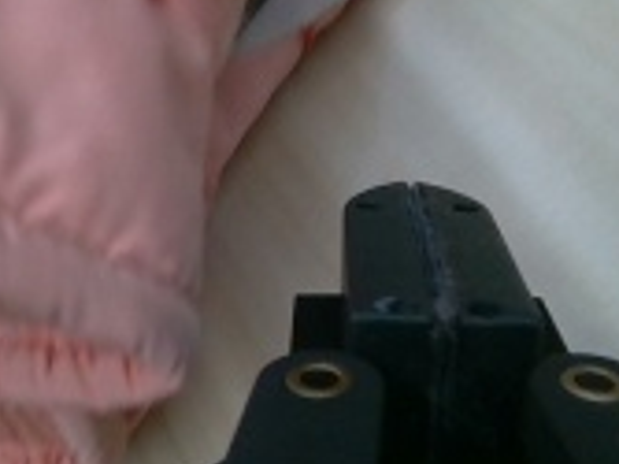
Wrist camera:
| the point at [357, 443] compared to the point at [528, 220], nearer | point at [357, 443] |
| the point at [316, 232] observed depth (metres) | 0.164 |
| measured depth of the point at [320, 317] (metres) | 0.089 |
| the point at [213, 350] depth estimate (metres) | 0.158 |
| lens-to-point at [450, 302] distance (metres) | 0.076 |
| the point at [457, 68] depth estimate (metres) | 0.174 |
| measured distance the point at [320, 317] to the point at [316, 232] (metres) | 0.076 |
